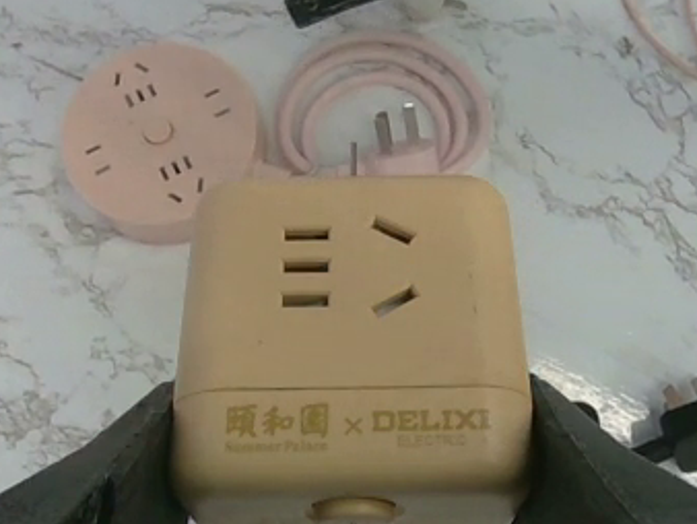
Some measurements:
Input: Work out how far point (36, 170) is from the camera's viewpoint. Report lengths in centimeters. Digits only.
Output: 44.0
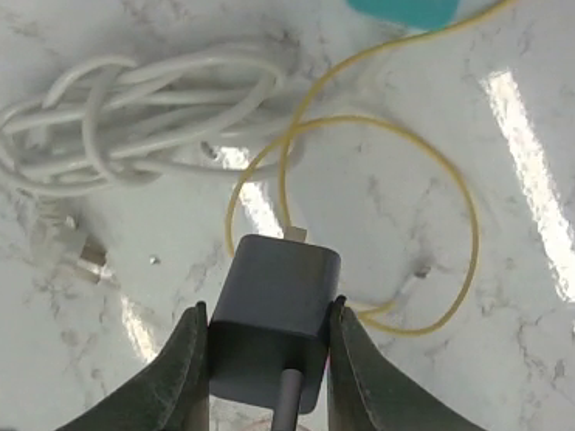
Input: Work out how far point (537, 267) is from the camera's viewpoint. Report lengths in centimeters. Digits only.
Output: 31.6
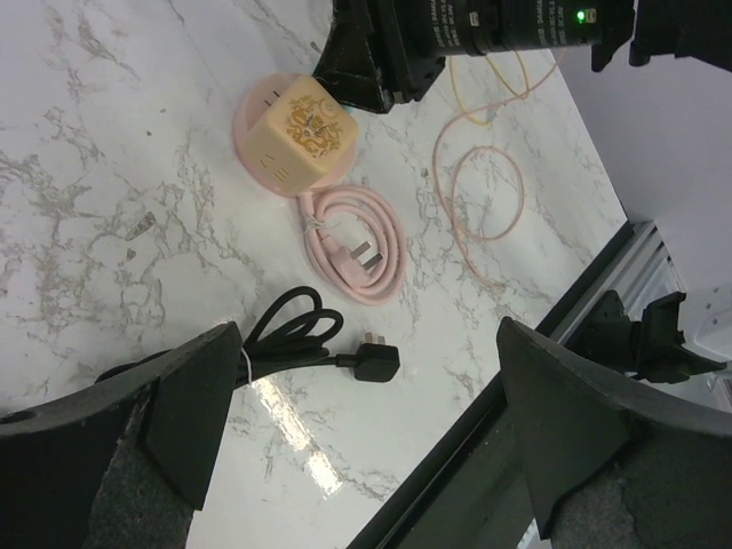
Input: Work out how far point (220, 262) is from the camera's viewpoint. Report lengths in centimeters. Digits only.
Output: 34.4
